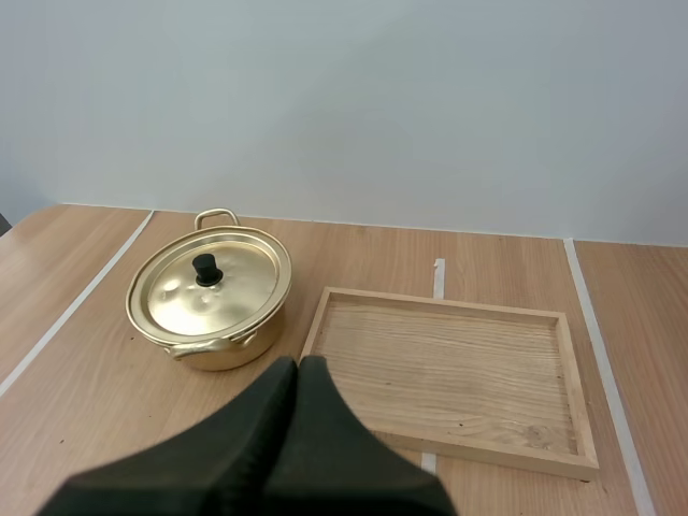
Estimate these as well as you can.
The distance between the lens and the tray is 40.6 centimetres.
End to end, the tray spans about 26.1 centimetres.
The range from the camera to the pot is 41.6 centimetres.
